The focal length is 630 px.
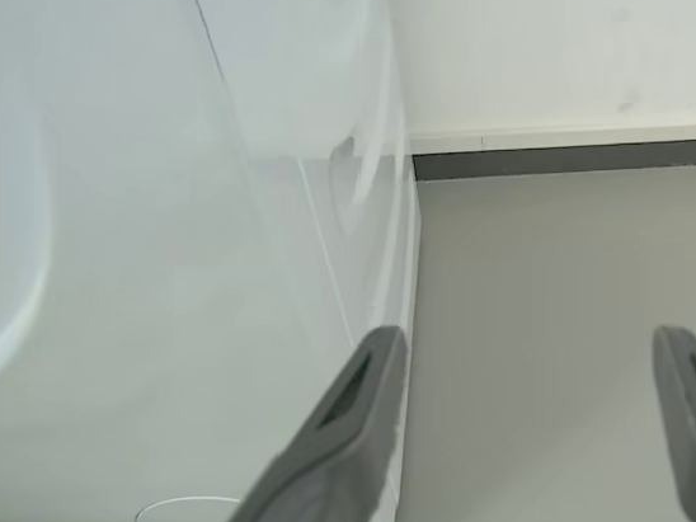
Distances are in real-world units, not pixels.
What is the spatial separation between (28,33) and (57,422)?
233 mm

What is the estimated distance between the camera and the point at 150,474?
431mm

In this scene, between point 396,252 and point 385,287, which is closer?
point 385,287

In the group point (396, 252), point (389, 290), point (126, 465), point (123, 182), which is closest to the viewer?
point (123, 182)

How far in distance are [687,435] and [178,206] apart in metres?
0.242

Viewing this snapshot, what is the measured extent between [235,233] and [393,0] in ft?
2.072

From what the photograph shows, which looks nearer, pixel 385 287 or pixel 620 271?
pixel 385 287

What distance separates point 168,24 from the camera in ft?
0.781

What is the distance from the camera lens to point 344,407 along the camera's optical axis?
95mm

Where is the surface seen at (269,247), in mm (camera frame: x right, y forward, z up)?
(-33, 296, 6)

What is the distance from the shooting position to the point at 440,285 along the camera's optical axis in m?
0.785

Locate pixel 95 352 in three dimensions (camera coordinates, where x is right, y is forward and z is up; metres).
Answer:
(-0.123, 0.354, -0.047)

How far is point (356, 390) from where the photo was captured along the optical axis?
0.099 meters

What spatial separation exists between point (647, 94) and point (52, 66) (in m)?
0.787

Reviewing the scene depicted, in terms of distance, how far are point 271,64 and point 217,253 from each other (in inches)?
3.44

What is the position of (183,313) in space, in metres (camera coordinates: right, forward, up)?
(-0.076, 0.328, -0.025)

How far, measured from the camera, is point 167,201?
286mm

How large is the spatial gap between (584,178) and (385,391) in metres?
0.888

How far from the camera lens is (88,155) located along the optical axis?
27.7 cm

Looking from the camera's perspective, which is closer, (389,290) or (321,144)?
(321,144)

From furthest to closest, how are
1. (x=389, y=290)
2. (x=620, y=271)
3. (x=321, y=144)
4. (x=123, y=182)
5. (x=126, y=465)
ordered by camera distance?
(x=620, y=271) > (x=389, y=290) > (x=126, y=465) > (x=321, y=144) > (x=123, y=182)

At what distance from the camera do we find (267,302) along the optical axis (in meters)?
0.319

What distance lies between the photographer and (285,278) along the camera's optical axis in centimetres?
30.8
